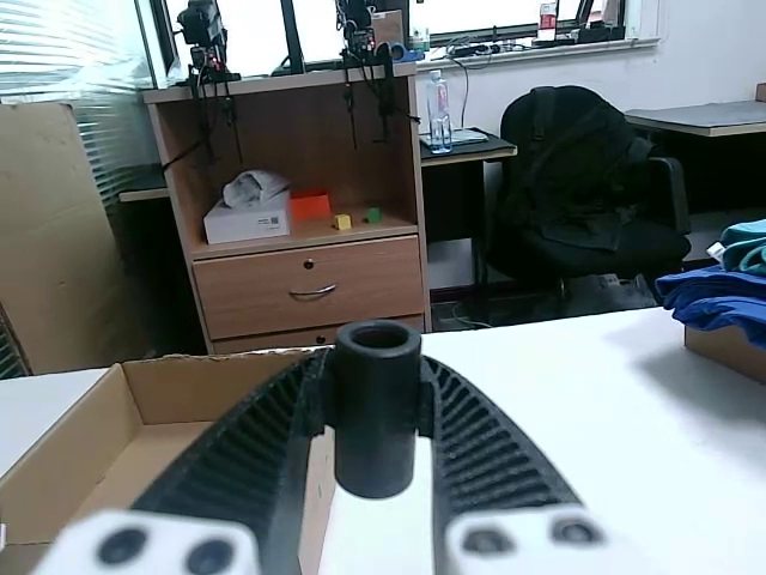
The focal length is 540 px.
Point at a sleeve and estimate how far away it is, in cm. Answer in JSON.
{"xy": [376, 404], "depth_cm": 12.3}
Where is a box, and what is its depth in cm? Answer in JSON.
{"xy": [107, 437], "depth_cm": 32.4}
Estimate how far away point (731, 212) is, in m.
1.53
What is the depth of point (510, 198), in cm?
141.4
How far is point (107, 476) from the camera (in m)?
0.32
